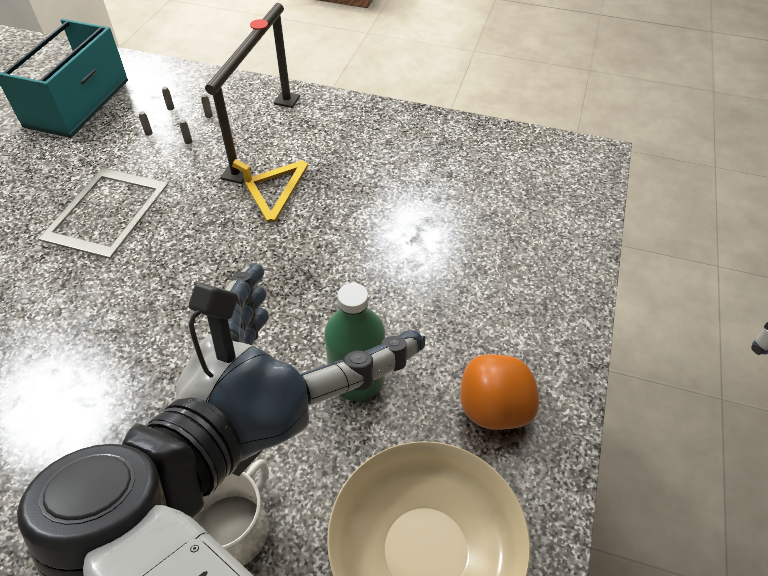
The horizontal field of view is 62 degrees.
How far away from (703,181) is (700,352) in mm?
920

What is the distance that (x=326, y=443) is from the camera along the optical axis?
97.0cm

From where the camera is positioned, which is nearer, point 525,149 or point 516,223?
point 516,223

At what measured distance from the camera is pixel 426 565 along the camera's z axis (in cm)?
85.2

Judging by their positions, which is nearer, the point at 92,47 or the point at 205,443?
the point at 205,443

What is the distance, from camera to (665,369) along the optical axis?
213.5 centimetres

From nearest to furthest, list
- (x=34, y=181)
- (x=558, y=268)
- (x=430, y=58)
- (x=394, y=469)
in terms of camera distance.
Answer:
(x=394, y=469) → (x=558, y=268) → (x=34, y=181) → (x=430, y=58)

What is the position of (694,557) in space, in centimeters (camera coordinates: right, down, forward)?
(85.4, 74.1, 175.3)

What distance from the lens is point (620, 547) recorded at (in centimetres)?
176.8

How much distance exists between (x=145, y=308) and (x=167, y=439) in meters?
0.817

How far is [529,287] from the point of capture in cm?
116.6

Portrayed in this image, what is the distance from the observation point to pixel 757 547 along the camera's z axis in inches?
69.70

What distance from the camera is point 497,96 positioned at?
311.7 centimetres

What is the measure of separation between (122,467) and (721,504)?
1947mm

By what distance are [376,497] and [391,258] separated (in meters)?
0.470

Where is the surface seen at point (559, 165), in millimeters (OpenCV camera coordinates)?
(381, -266, 1383)

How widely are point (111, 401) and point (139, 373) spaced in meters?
0.061

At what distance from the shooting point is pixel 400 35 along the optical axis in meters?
3.471

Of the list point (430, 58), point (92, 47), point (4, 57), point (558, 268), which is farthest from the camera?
point (430, 58)

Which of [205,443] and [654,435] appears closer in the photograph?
[205,443]

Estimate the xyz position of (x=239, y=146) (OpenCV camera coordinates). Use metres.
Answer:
(-0.321, -0.315, 1.417)

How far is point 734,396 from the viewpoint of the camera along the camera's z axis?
2.071 metres

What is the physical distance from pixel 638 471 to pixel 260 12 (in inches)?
121.56
